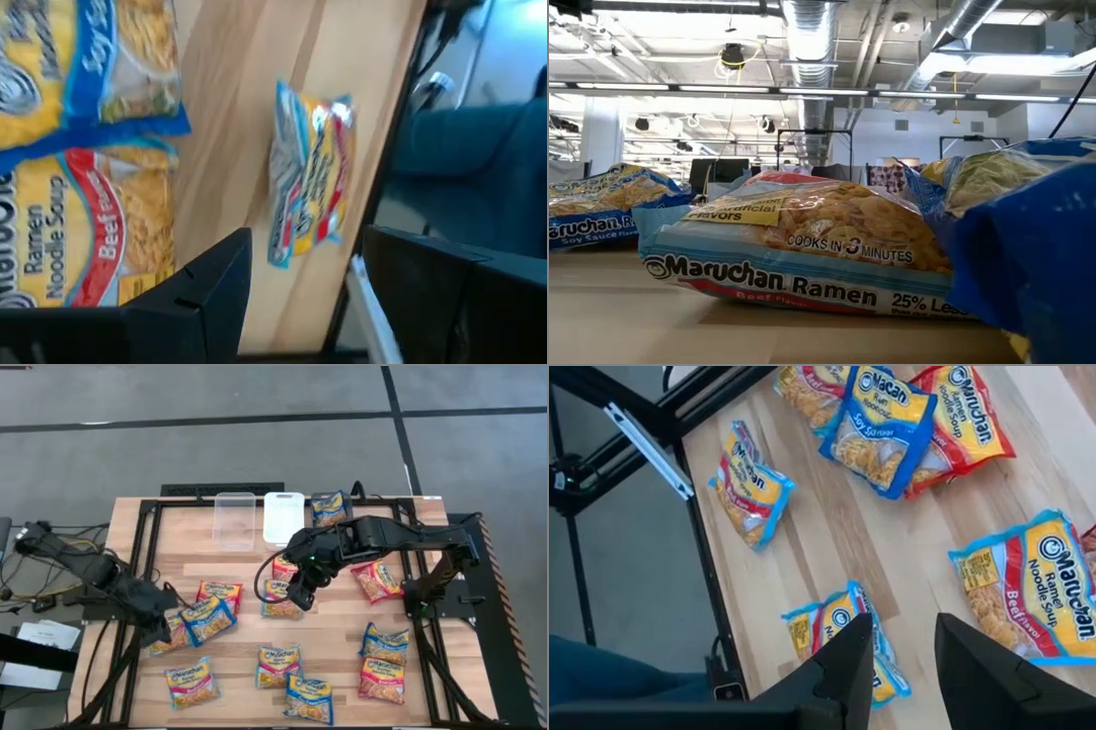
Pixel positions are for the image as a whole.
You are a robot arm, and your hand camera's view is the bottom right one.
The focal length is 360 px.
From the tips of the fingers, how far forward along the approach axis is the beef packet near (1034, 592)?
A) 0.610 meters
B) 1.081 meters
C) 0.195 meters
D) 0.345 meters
C
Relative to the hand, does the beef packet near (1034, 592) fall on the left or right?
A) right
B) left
A
